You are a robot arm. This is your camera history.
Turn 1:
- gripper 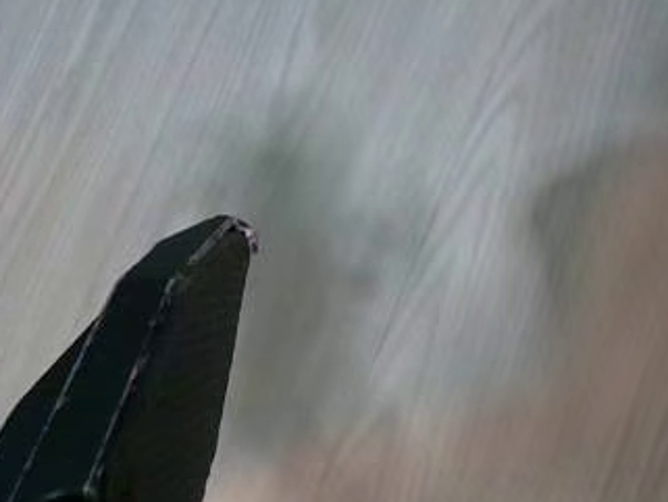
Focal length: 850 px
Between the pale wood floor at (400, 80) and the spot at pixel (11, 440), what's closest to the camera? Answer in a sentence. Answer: It looks like the spot at pixel (11, 440) is nearer.
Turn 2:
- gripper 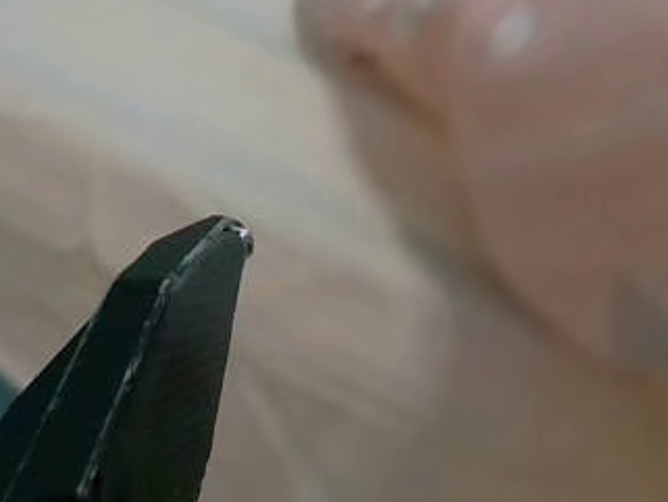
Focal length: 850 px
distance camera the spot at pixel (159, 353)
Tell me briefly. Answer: Roughly 8.6 cm from the viewpoint.
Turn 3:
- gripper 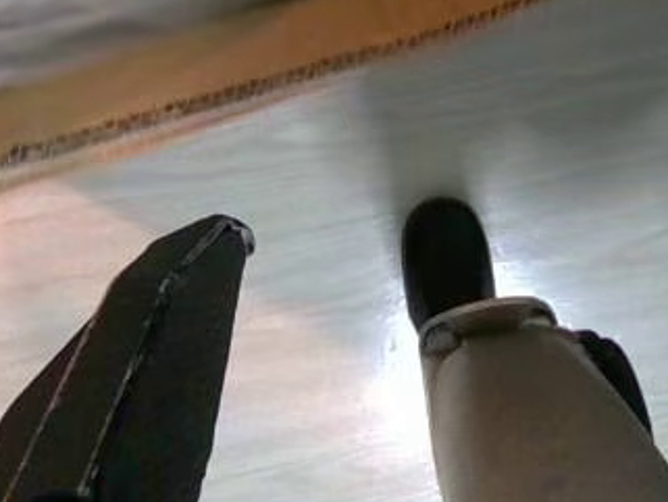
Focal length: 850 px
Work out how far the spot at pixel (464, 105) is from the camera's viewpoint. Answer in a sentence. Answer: That's 60.2 cm.
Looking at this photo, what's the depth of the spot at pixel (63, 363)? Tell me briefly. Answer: About 8.3 cm from the camera.
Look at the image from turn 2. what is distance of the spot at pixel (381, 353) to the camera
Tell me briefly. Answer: Roughly 27.8 cm from the viewpoint.
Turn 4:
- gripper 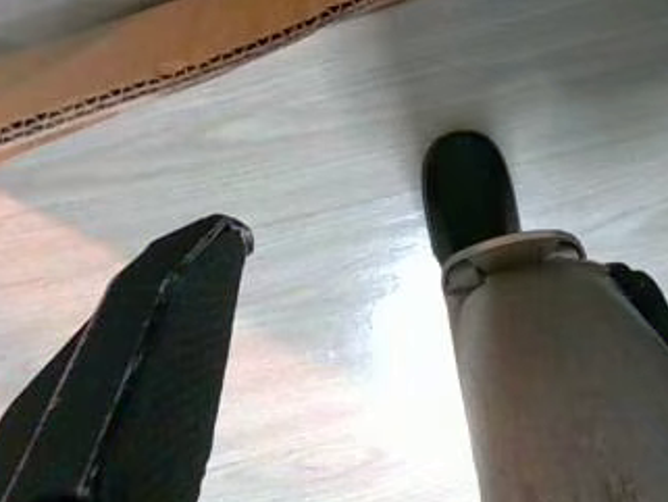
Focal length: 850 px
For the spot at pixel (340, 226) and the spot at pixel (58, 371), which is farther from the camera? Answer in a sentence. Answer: The spot at pixel (340, 226) is farther.
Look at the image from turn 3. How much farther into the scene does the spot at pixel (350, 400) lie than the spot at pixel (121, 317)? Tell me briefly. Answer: 55.8 cm farther.
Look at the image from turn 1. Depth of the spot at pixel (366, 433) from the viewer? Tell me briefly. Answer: 45.2 cm, roughly.
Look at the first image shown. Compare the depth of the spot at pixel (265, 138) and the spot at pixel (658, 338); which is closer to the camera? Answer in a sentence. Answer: That would be the spot at pixel (658, 338).
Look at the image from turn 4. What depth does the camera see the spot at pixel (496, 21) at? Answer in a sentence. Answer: The camera is 58.0 cm from the spot at pixel (496, 21).
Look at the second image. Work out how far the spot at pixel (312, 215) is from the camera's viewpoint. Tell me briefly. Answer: 28.4 cm or so.
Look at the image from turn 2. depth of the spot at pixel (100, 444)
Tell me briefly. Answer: 7.5 cm, roughly.
